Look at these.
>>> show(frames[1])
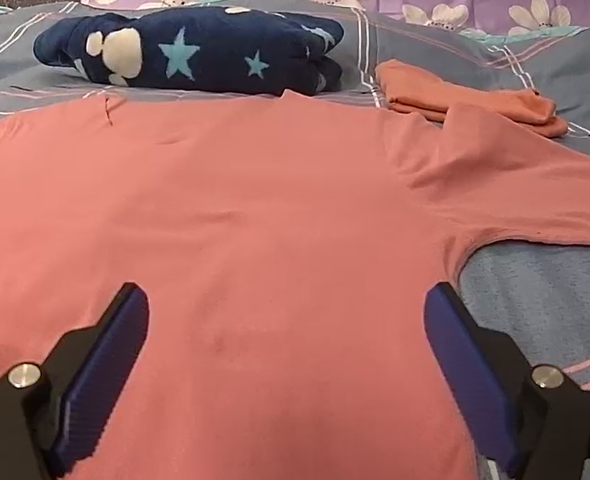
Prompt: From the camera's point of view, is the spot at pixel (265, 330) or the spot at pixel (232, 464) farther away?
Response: The spot at pixel (265, 330)

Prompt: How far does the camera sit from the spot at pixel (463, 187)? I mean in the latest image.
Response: ~0.307 m

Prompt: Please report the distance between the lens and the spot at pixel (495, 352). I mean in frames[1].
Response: ~0.083 m

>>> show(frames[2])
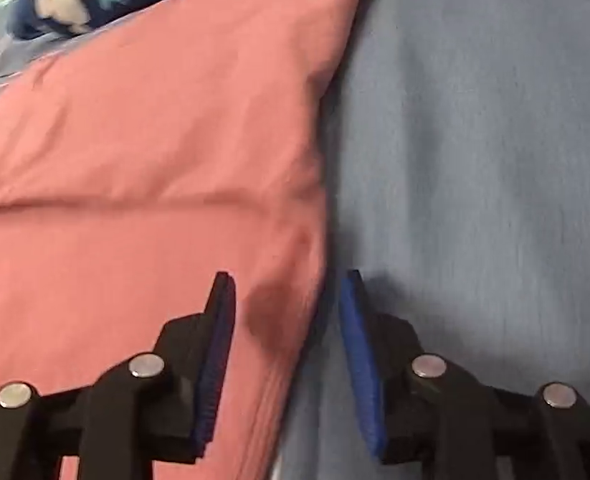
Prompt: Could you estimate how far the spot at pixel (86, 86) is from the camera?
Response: ~0.262 m

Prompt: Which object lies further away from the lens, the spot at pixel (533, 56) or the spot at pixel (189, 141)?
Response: The spot at pixel (189, 141)

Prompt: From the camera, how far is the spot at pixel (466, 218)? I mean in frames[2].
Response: ~0.121 m

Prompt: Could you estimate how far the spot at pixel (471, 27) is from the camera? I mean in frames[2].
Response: ~0.153 m

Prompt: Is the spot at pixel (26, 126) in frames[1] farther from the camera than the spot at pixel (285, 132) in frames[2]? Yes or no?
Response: Yes

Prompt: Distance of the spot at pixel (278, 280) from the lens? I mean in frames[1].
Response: ~0.245 m

